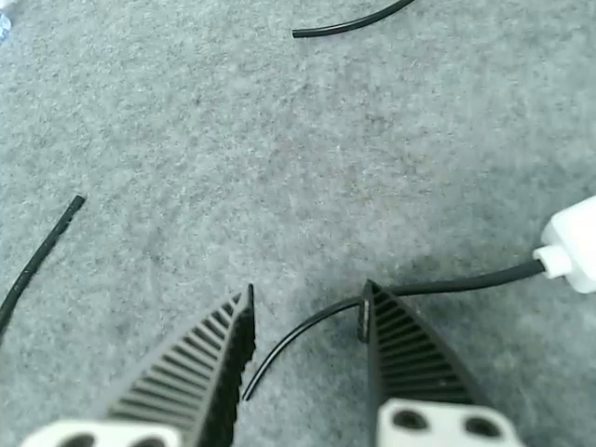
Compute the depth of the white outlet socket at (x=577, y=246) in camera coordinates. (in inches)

5.7 in

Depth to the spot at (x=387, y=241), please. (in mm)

182 mm

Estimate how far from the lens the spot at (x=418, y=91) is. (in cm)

21.4 cm

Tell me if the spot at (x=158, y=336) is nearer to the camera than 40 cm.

Yep

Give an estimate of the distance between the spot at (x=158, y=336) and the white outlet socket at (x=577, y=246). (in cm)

17.0 cm

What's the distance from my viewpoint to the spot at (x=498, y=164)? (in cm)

18.5 cm

